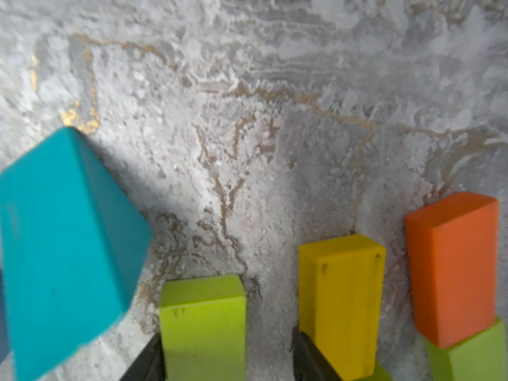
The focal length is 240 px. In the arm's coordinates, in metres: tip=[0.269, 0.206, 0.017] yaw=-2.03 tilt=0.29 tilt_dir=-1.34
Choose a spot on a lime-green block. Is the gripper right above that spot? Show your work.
Lime-green block: pixel (202, 311)
Where the gripper would land: (233, 347)
Gap right in the picture ≈ -0.012 m
Gap up in the picture ≈ 0.023 m
Picture right, in the arm's axes = (cos(yaw), sin(yaw)) = (cos(-2.03), sin(-2.03)) = (-0.443, -0.896)
Picture up, in the arm's axes = (-sin(yaw), cos(yaw)) = (0.896, -0.443)
Move = gap right · picture right + gap up · picture up = -0.012 · (-0.443, -0.896) + 0.023 · (0.896, -0.443) = (0.026, 0.001) m
New position = tip + move = (0.269, 0.206) + (0.026, 0.001) = (0.295, 0.207) m
Distance to move = √(0.026² + 0.001²) = 0.026 m
Lined up (within 0.02 m)? 0.026 ≥ 0.02, so no
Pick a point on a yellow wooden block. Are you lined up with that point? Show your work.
Yellow wooden block: pixel (341, 263)
Where the gripper would land: (233, 347)
Gap right in the picture ≈ 0.040 m
Gap up in the picture ≈ 0.033 m
Picture right, in the arm's axes = (cos(yaw), sin(yaw)) = (cos(-2.03), sin(-2.03)) = (-0.443, -0.896)
Picture up, in the arm's axes = (-sin(yaw), cos(yaw)) = (0.896, -0.443)
Move = gap right · picture right + gap up · picture up = 0.040 · (-0.443, -0.896) + 0.033 · (0.896, -0.443) = (0.012, -0.050) m
New position = tip + move = (0.269, 0.206) + (0.012, -0.050) = (0.281, 0.156) m
Distance to move = √(0.012² + (-0.050)²) = 0.051 m
Lined up (within 0.02 m)? 0.051 ≥ 0.02, so no
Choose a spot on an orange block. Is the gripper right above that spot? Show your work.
Orange block: pixel (451, 229)
Where the gripper would land: (233, 347)
Gap right in the picture ≈ 0.084 m
Gap up in the picture ≈ 0.044 m
Picture right, in the arm's axes = (cos(yaw), sin(yaw)) = (cos(-2.03), sin(-2.03)) = (-0.443, -0.896)
Picture up, in the arm's axes = (-sin(yaw), cos(yaw)) = (0.896, -0.443)
Move = gap right · picture right + gap up · picture up = 0.084 · (-0.443, -0.896) + 0.044 · (0.896, -0.443) = (0.002, -0.095) m
New position = tip + move = (0.269, 0.206) + (0.002, -0.095) = (0.271, 0.111) m
Distance to move = √(0.002² + (-0.095)²) = 0.095 m
Lined up (within 0.02 m)? 0.095 ≥ 0.02, so no
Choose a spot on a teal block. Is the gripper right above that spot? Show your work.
Teal block: pixel (75, 232)
Where the gripper would land: (233, 347)
Gap right in the picture ≈ -0.043 m
Gap up in the picture ≈ 0.053 m
Picture right, in the arm's axes = (cos(yaw), sin(yaw)) = (cos(-2.03), sin(-2.03)) = (-0.443, -0.896)
Picture up, in the arm's axes = (-sin(yaw), cos(yaw)) = (0.896, -0.443)
Move = gap right · picture right + gap up · picture up = -0.043 · (-0.443, -0.896) + 0.053 · (0.896, -0.443) = (0.067, 0.015) m
New position = tip + move = (0.269, 0.206) + (0.067, 0.015) = (0.336, 0.221) m
Distance to move = √(0.067² + 0.015²) = 0.069 m
Lined up (within 0.02 m)? 0.069 ≥ 0.02, so no
